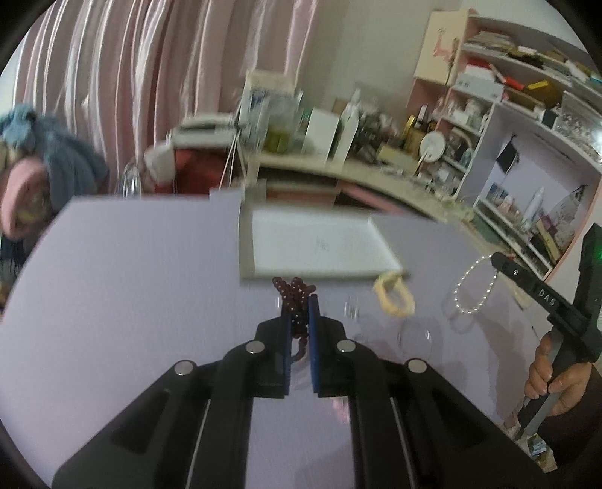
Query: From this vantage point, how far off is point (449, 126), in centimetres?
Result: 91 cm
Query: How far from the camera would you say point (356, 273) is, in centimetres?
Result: 36 cm
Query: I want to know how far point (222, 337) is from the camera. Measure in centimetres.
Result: 25 cm
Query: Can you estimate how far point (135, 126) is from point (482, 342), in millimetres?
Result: 1356 mm
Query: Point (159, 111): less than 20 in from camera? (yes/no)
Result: no
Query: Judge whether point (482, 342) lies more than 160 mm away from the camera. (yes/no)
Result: yes
